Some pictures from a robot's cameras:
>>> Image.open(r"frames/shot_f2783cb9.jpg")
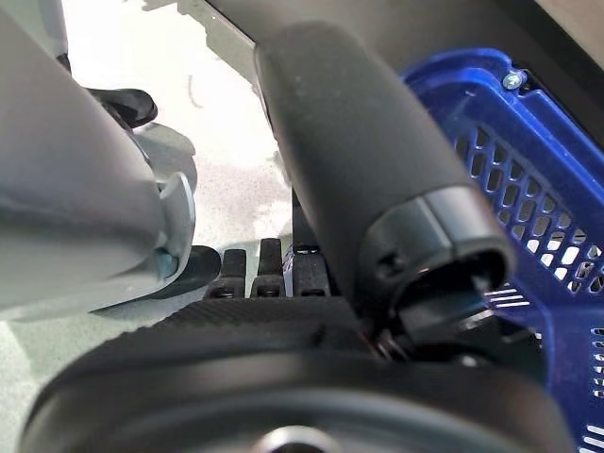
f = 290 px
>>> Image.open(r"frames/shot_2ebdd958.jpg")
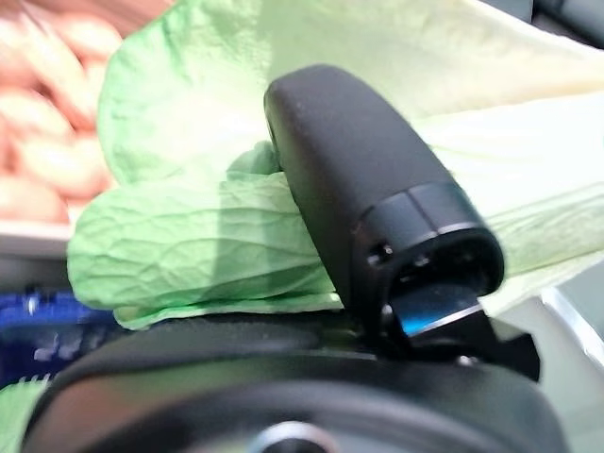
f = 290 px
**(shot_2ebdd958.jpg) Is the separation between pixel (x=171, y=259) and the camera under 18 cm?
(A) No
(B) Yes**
B

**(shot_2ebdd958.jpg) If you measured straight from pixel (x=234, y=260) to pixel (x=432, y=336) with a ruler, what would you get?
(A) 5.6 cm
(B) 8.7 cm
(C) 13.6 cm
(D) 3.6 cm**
A

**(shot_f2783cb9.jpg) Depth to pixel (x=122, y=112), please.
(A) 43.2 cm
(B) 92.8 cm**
A

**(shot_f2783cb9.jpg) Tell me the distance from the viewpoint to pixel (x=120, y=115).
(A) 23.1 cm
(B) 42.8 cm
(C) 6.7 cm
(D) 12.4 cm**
B

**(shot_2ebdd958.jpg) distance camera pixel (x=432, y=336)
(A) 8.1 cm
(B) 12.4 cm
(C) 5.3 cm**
C

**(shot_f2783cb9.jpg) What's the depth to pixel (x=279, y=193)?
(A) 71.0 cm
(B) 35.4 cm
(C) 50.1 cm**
C

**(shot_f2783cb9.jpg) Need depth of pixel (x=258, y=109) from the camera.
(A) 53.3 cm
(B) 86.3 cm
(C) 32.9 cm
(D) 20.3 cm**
A

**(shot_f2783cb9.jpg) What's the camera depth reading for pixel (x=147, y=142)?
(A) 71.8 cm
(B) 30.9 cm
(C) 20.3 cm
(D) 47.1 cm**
D

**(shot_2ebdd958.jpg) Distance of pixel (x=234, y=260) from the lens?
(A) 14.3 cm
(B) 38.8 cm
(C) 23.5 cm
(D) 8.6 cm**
D

